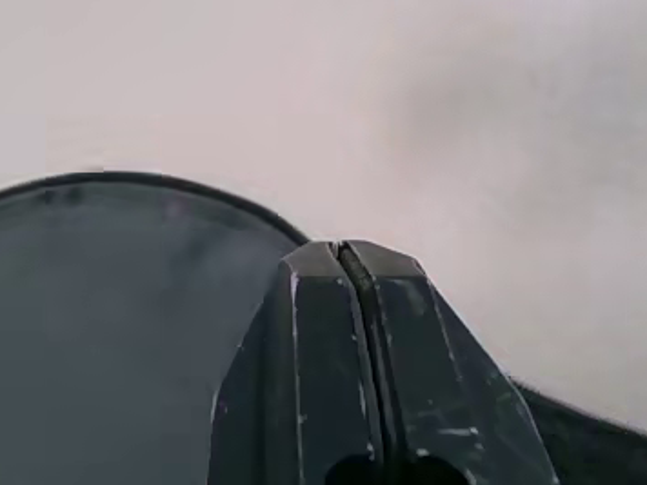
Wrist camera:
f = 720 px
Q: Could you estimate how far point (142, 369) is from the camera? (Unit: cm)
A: 22.6 cm
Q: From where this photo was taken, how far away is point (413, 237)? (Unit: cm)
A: 27.0 cm
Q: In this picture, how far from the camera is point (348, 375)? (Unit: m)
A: 0.068 m
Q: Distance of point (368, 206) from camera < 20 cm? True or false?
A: False
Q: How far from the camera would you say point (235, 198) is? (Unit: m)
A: 0.277 m
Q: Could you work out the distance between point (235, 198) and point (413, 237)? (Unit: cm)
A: 6.9 cm
